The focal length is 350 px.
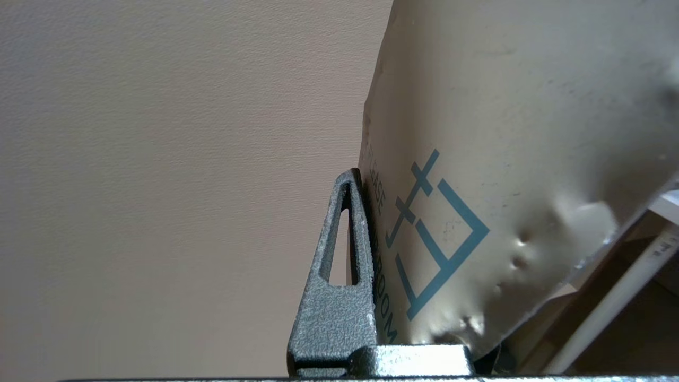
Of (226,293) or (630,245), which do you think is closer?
(226,293)

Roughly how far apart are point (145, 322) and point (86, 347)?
4.4cm

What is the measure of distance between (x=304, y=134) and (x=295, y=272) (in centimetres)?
12.0

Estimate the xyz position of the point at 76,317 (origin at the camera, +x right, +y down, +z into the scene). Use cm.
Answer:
(-18.7, 8.6, 24.1)

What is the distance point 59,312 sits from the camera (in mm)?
236

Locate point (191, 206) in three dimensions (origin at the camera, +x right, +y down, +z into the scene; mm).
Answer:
(-100, 7, 230)

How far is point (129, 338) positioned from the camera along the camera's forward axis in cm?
26.0

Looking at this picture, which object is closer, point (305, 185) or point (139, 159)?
point (139, 159)

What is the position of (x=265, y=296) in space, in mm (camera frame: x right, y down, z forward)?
(-63, 84, 288)

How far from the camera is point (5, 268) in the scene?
0.211 meters

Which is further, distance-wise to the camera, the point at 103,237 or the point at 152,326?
the point at 152,326

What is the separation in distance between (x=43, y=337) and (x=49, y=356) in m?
0.019

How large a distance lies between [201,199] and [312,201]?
7.6 centimetres

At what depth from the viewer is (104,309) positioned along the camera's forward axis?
0.801 ft

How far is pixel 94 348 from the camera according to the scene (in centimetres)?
25.4

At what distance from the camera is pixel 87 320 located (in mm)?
244

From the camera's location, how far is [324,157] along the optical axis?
240 millimetres

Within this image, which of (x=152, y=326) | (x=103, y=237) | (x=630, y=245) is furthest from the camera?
(x=630, y=245)

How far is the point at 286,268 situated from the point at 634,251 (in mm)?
882

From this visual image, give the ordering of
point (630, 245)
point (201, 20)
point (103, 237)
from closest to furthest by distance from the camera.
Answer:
point (201, 20)
point (103, 237)
point (630, 245)

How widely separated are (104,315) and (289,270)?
0.135 m

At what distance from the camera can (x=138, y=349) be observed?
0.878 ft

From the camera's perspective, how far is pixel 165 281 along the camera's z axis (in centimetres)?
24.8
